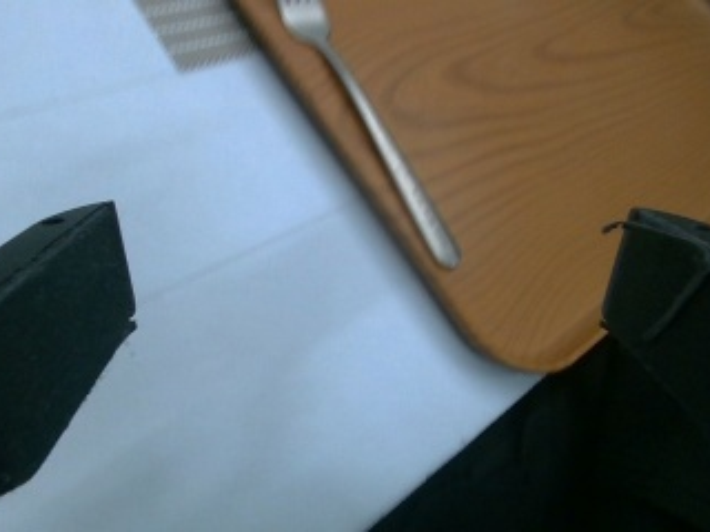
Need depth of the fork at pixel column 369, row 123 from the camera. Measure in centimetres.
Close to 22.8 centimetres.
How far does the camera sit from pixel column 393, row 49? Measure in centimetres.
The camera is 25.7 centimetres from pixel column 393, row 49.
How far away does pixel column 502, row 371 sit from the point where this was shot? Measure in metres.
Depth: 0.203 metres.
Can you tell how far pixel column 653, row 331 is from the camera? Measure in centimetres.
Its depth is about 7.9 centimetres.
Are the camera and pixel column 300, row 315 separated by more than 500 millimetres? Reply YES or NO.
NO.
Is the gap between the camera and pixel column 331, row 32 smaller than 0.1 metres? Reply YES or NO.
NO.
